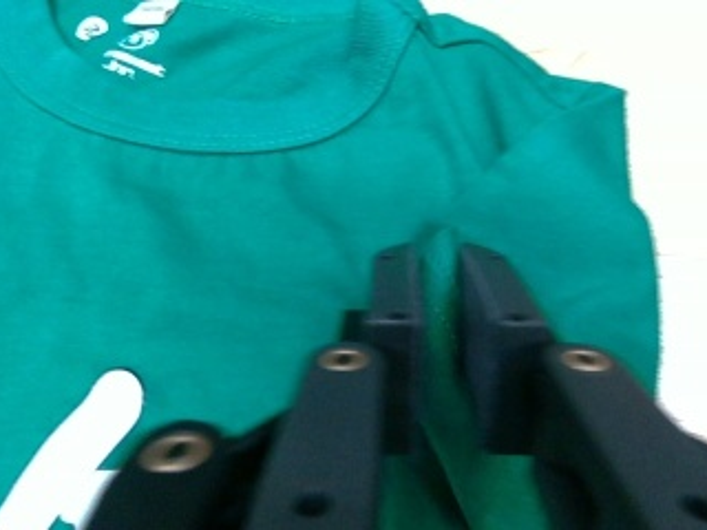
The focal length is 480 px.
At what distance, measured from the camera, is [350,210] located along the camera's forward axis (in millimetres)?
111

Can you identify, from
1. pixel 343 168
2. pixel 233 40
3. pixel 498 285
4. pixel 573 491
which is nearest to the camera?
pixel 573 491

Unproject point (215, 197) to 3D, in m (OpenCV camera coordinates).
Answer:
(-0.036, -0.018, 0.129)

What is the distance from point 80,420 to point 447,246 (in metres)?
0.085

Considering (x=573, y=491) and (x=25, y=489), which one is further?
(x=25, y=489)

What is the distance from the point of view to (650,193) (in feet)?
0.427

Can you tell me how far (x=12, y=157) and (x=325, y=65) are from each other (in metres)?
0.090

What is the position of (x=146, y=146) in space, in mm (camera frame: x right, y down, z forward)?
(-56, -33, 136)

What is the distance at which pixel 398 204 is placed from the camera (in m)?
0.112

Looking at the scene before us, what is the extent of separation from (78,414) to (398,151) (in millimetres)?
93

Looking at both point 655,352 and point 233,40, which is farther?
point 233,40

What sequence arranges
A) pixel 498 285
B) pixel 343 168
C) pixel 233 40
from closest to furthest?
pixel 498 285, pixel 343 168, pixel 233 40

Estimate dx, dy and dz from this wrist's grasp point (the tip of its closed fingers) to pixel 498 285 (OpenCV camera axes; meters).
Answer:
(0.009, -0.003, -0.028)

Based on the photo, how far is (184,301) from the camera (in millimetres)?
98

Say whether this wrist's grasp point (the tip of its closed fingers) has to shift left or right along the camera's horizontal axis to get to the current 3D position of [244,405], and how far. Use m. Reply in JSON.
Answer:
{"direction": "left", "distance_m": 0.037}

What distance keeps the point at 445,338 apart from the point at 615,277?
0.038 metres

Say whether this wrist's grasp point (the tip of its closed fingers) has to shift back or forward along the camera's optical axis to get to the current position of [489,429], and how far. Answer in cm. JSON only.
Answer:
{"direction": "back", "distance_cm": 3.7}

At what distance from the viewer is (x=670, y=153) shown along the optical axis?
136 mm

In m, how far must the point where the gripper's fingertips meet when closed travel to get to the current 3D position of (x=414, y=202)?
0.021

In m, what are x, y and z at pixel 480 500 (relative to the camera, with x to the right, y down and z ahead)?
(0.022, 0.040, 0.080)

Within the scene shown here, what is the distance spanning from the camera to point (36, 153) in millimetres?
136

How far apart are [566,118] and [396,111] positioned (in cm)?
4.6

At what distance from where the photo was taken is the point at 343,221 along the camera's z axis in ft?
0.357

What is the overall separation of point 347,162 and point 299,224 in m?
0.023

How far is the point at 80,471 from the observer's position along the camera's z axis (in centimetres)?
9.5

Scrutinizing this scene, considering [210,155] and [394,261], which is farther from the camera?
[210,155]

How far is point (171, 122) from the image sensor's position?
140 mm
